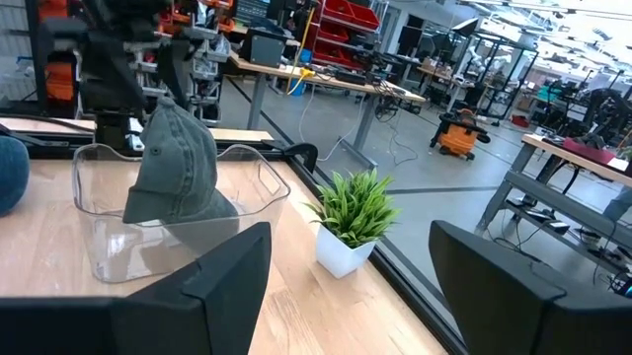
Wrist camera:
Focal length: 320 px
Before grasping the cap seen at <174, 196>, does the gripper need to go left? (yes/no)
yes
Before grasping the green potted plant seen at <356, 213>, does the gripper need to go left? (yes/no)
no
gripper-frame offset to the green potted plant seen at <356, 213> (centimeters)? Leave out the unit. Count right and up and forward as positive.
4.2, -14.1, 29.4
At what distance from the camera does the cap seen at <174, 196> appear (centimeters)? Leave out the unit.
34.5
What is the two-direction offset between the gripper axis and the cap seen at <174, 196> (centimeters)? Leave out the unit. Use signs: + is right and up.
-16.7, -8.4
